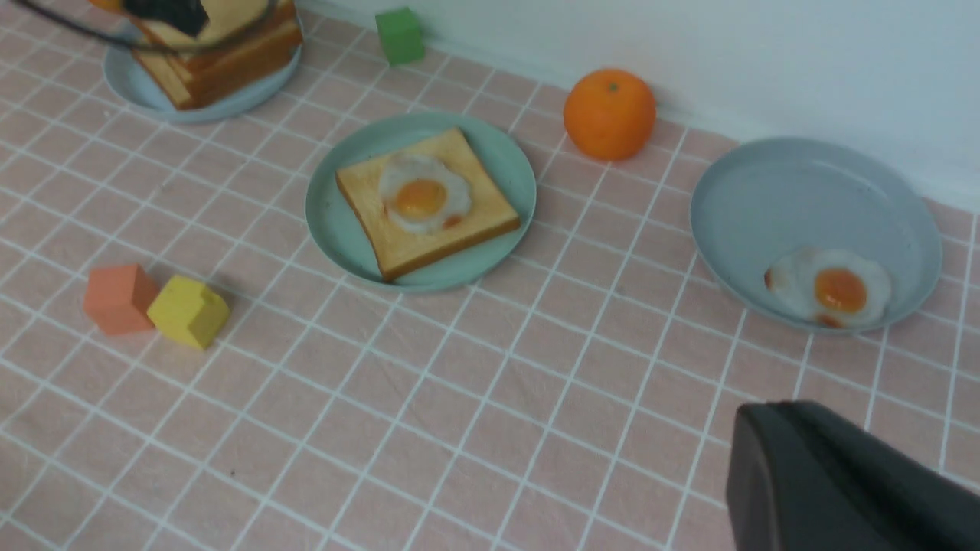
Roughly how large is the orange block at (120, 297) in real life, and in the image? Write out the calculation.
Real size: about 4.8 cm
Edges: (117, 266), (124, 333)
Size in pixels = sqrt((124 - 117)^2 + (333 - 266)^2) = 67 px
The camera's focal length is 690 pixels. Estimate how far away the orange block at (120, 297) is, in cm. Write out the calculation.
Distance = focal length * real size / size in pixels = 690 * 4.8 / 67 = 49.4 cm
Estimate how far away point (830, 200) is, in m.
0.57
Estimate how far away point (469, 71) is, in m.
0.67
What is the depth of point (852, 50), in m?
0.52
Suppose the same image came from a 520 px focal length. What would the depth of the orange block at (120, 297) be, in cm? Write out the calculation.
Distance = focal length * real size / size in pixels = 520 * 4.8 / 67 = 37.3 cm
